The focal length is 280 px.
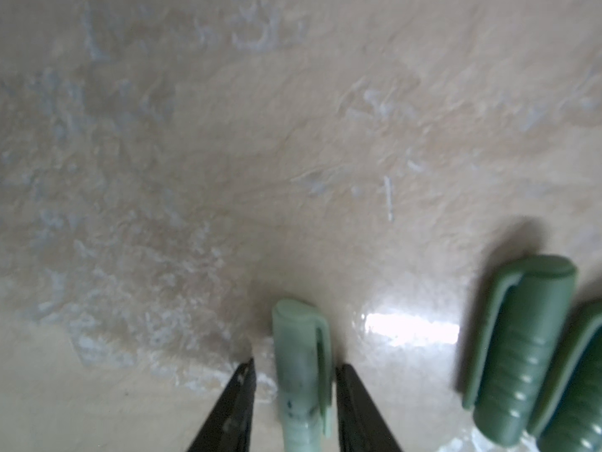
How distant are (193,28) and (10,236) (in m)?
0.08

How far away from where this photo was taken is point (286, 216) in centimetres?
8.1

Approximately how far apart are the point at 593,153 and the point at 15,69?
149mm

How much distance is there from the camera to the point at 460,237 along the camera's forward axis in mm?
81

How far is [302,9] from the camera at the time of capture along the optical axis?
6.4 centimetres

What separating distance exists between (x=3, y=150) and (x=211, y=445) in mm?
92

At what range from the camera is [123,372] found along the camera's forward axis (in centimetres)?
10.2

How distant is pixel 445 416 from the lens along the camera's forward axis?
0.10 metres

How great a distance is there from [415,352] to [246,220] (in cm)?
6.8

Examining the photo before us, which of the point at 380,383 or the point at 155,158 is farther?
the point at 380,383

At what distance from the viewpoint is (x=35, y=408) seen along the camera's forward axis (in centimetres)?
10.9

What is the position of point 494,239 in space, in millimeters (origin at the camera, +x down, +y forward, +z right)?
(3, 81, 55)

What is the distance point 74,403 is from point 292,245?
0.10 metres

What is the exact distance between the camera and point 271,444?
0.364 feet

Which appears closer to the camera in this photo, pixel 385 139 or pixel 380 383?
pixel 385 139

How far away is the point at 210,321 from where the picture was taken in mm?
93

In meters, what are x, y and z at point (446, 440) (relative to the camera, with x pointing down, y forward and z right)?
(0.074, 0.107, 0.054)

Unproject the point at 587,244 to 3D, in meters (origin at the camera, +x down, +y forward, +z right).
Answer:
(0.005, 0.081, 0.080)

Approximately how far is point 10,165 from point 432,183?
118 millimetres

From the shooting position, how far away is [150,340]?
97mm
